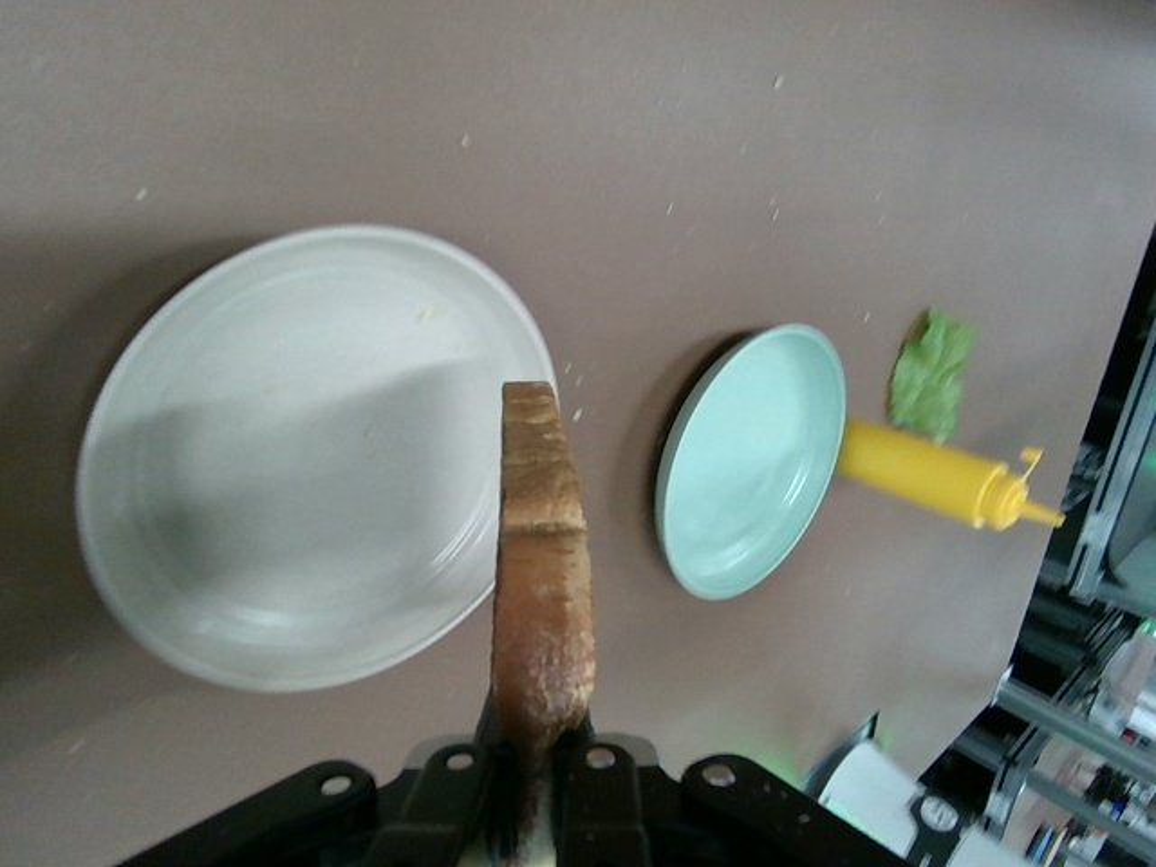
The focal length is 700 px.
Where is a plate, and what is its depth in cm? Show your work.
Position in the image: (286, 479)
Endpoints: (235, 685), (374, 227)
Size in pixels = sqrt((374 - 235)**2 + (685 - 227)**2) = 479 px
Actual size ~ 19.3 cm
Depth = focal length * actual size / size in pixels = 700 * 19.3 / 479 = 28.2 cm
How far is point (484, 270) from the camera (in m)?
0.302
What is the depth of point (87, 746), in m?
0.277
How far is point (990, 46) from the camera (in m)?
0.583
